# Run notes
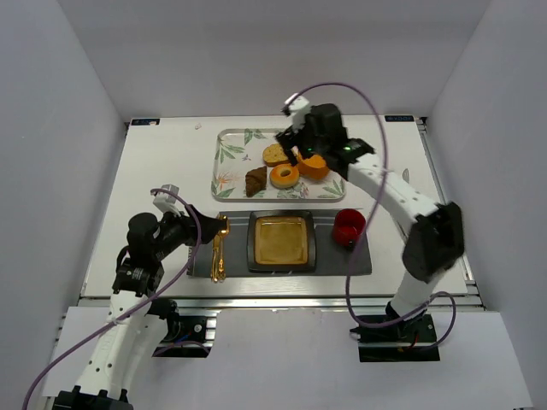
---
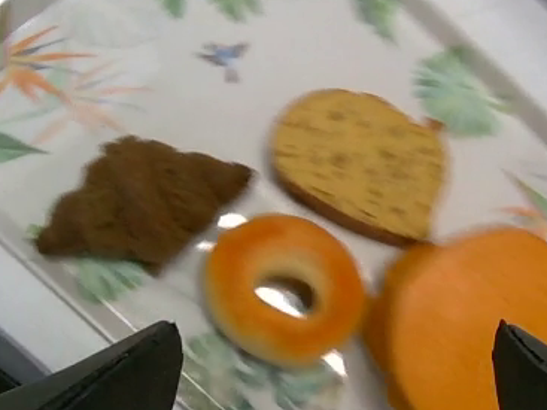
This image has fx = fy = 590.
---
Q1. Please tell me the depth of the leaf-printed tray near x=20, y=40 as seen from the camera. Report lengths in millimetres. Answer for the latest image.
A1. About 358 millimetres

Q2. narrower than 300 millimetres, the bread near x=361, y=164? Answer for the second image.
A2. Yep

